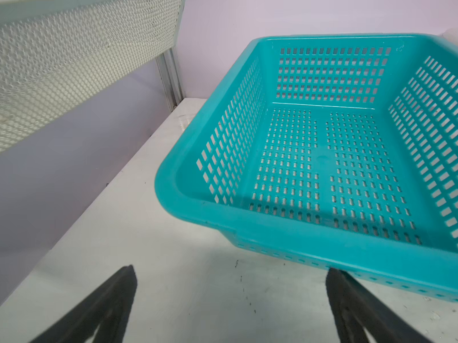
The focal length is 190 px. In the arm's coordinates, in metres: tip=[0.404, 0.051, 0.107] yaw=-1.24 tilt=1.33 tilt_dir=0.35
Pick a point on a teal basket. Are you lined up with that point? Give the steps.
Teal basket: pixel (341, 159)
Where the gripper would land, going straight down: (240, 329)
Gap right in the image ~ 0.145 m
Gap up in the image ~ 0.168 m
Image right, in the arm's axes = (cos(yaw), sin(yaw)) = (cos(-1.24), sin(-1.24)) = (0.325, -0.946)
Image up, in the arm's axes = (-sin(yaw), cos(yaw)) = (0.946, 0.325)
Move = gap right * image right + gap up * image up = 0.145 * (0.325, -0.946) + 0.168 * (0.946, 0.325) = (0.206, -0.083) m
Goal = tip + move = (0.404, 0.051) + (0.206, -0.083) = (0.610, -0.032) m
Length of the move = sqrt(0.206**2 + (-0.083)**2) = 0.222 m
Lined up (within 0.02 m)? 0.222 >= 0.02, so no
